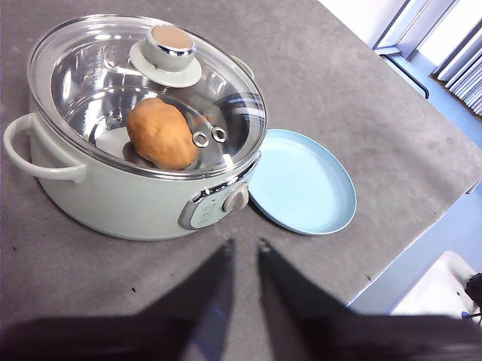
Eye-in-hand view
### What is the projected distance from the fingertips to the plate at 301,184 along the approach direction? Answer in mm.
Looks like 392 mm.

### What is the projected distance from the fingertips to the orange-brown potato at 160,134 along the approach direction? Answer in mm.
Looks like 243 mm.

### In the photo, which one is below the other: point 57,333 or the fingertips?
Point 57,333 appears below the fingertips in the photo.

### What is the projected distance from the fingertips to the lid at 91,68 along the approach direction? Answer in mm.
Looks like 281 mm.

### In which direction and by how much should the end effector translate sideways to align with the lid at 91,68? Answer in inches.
Roughly 6.7 in left for the lid at 91,68.

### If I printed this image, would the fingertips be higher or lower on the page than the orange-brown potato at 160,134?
The fingertips are lower in the image.

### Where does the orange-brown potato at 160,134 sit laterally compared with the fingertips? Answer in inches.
It's 3.6 in left.

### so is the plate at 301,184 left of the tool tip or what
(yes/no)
No.

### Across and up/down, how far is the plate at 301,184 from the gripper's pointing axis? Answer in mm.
It's 87 mm right and 124 mm down in the gripper's frame.

